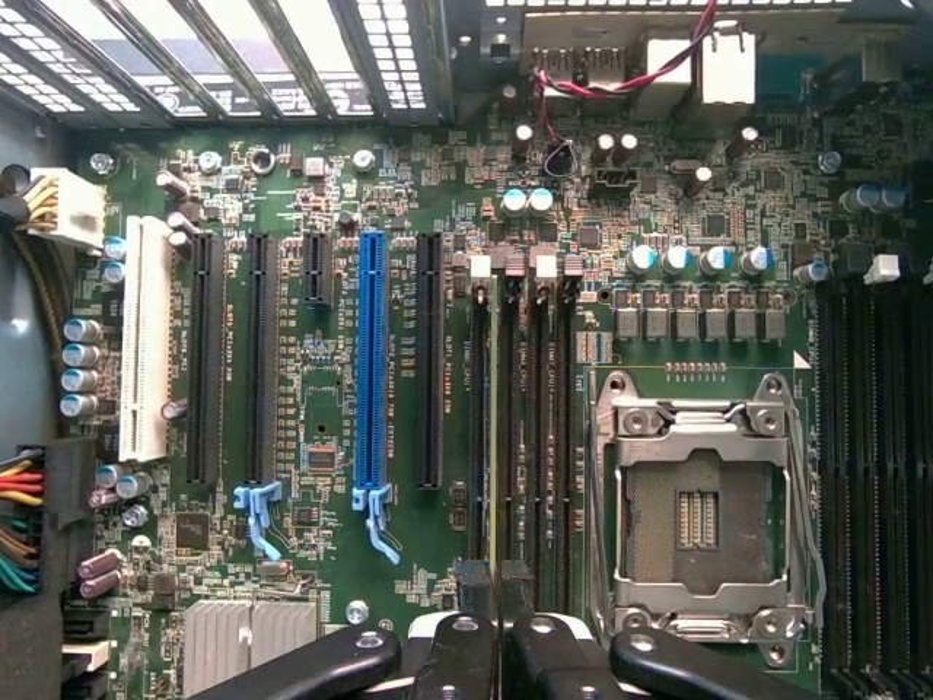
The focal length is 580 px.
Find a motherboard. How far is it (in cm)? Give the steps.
Location: (397, 356)
Endpoints: (63, 408), (863, 396)
Apparent size = √((863 − 63)² + (408 − 396)²) = 800 px
Physical size ≈ 28.8 cm
Depth = focal length × physical size / apparent size = 580 × 28.8 / 800 = 20.9 cm
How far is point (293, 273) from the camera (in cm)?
21.4
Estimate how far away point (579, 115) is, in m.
0.212
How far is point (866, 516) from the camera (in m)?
0.202
